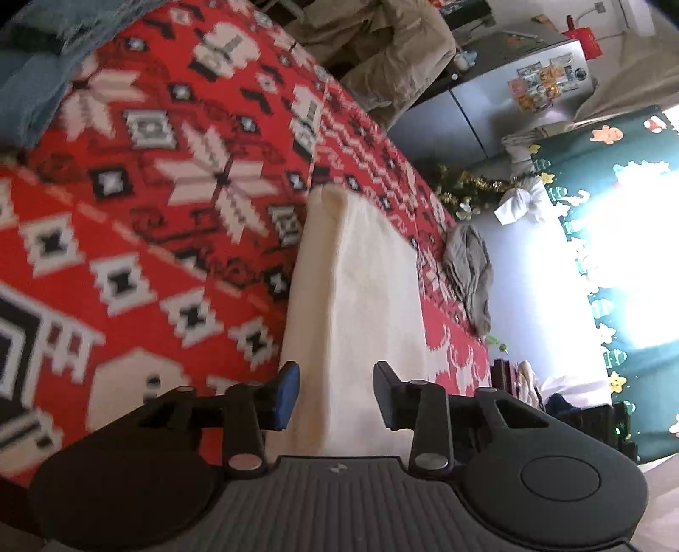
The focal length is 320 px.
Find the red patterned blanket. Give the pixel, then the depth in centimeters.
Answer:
[161, 237], 15.3 centimeters

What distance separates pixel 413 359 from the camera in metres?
0.257

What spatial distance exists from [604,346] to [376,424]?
1.050 meters

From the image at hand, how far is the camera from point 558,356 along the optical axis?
3.245 ft

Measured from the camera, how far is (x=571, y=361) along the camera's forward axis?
940 millimetres

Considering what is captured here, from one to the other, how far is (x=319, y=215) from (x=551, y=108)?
5.777ft

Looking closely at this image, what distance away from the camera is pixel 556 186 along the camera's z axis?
1094 mm

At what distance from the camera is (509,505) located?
43mm

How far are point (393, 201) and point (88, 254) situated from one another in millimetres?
398

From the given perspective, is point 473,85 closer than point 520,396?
No

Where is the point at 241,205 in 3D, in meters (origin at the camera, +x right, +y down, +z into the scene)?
(-0.069, -0.064, 0.209)

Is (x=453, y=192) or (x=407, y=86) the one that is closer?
(x=407, y=86)

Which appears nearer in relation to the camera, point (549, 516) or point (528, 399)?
point (549, 516)

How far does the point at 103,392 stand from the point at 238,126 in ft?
0.722

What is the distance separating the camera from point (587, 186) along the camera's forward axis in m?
0.987

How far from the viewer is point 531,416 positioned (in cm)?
7.3

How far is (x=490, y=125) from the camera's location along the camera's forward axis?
1375mm

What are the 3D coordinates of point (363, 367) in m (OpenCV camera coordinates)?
(0.015, 0.046, 0.197)
